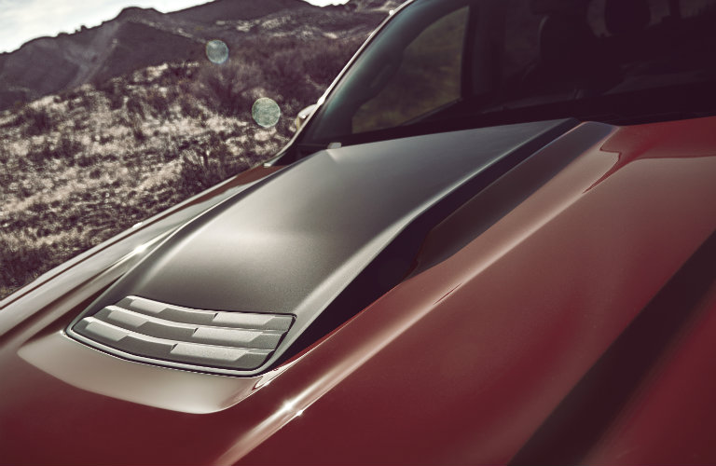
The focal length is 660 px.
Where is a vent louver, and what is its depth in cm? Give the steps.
Location: (184, 335)
Edge pixels: (72, 328), (279, 341)
Span in the image = √((279 − 72)² + (341 − 328)²) = 207 px
Actual span ≈ 40.0 cm
Distance from the camera = focal length × actual span / span in the image = 660 × 40.0 / 207 = 127.5 cm
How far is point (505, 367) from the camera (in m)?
0.995
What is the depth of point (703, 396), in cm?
92.7
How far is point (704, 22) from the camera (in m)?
1.795
